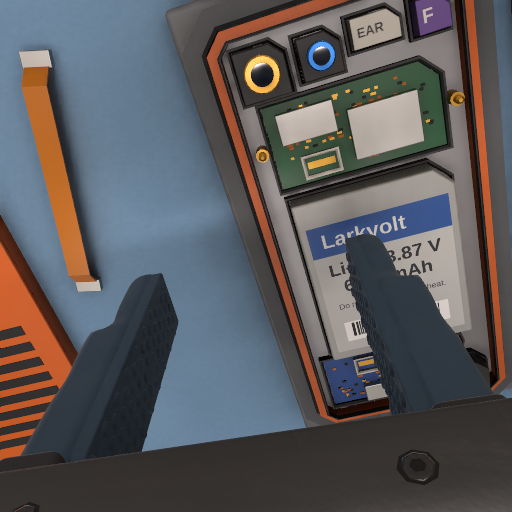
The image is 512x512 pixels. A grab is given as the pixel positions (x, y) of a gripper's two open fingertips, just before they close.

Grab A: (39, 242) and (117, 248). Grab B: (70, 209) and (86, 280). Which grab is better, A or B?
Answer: A

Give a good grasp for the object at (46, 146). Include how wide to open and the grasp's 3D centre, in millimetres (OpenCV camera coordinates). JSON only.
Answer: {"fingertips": [[25, 184], [102, 182]], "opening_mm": 32, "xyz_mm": [-78, -29, 190]}

